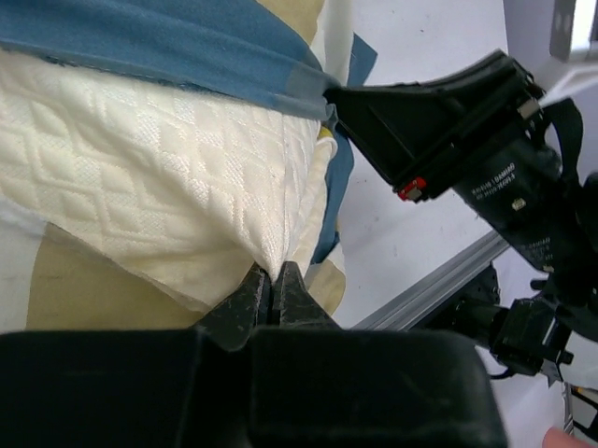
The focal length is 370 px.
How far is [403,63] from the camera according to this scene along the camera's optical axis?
429 mm

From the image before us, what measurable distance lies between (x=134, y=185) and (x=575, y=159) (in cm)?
24.5

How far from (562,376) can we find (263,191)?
16.37 inches

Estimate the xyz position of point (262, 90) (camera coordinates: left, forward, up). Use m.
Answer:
(0.019, 0.210, 0.079)

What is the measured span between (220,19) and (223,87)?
0.04m

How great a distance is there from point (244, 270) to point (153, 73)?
0.10 meters

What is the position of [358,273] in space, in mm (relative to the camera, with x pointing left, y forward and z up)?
(-73, 418, -53)

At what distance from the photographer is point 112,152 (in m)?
0.16

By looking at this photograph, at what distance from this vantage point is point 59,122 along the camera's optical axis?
0.15m

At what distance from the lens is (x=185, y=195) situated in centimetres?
15.9

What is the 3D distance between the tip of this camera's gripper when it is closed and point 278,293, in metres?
0.04

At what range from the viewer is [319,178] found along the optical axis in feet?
0.71

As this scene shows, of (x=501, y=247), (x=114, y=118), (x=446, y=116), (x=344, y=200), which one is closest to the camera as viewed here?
(x=114, y=118)

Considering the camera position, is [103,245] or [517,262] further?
[517,262]

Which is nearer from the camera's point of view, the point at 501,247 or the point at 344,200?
the point at 344,200

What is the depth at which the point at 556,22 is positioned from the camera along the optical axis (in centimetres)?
20.0

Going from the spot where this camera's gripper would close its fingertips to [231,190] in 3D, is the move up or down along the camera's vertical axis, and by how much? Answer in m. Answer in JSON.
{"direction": "up", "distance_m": 0.032}

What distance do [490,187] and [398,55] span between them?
260mm

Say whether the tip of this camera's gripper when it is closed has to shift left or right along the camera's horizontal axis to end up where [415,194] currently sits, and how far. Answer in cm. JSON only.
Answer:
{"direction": "right", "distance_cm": 8.6}

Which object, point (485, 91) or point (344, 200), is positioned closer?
point (485, 91)

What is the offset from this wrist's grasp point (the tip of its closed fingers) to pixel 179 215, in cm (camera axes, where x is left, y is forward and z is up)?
(4.7, 1.5, 2.2)

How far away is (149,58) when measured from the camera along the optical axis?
17.2 cm

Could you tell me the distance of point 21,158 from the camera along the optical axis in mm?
147

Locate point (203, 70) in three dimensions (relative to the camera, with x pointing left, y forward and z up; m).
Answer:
(0.048, 0.188, 0.081)

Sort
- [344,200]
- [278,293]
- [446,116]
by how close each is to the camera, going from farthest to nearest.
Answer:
[344,200], [446,116], [278,293]

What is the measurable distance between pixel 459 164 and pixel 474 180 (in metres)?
0.02

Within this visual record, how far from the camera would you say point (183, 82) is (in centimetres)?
18.0
